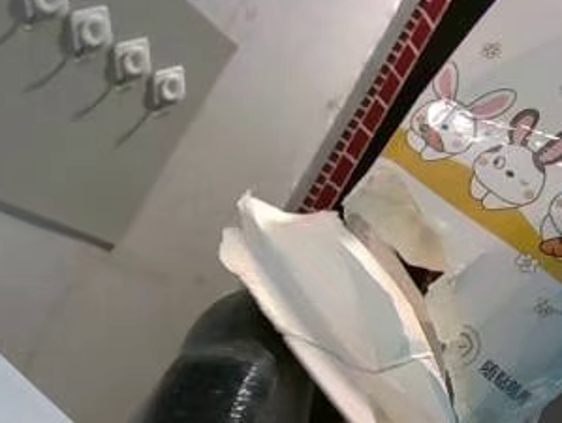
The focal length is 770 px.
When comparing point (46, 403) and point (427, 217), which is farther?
point (46, 403)

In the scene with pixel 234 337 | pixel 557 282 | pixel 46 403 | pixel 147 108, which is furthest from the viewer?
pixel 147 108

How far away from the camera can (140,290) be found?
99.5 centimetres

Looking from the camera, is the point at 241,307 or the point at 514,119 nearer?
the point at 241,307

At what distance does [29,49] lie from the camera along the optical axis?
77.5 cm

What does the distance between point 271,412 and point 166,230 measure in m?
0.929

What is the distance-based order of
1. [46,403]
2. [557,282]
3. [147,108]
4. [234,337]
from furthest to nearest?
[147,108] > [46,403] > [557,282] > [234,337]

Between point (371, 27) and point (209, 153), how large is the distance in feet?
1.080

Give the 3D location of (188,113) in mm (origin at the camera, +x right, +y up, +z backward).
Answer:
(-106, 114, -944)

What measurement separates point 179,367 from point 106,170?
0.838 m

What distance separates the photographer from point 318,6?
1035mm

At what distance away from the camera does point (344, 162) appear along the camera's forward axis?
1145 millimetres

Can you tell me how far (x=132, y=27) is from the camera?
84.7 cm

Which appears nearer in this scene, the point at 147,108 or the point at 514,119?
the point at 514,119

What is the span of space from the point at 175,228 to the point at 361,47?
0.391 m

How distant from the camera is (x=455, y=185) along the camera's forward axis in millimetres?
136

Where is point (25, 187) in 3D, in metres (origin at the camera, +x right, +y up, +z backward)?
(-0.256, 0.022, -0.829)

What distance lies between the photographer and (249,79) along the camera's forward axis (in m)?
0.993

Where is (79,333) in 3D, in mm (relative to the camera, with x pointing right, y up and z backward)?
(-238, -149, -952)

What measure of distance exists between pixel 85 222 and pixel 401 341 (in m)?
0.828

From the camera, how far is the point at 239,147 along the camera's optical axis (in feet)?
3.380

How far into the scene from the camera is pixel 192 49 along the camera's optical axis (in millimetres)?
914

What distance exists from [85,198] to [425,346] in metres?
0.813
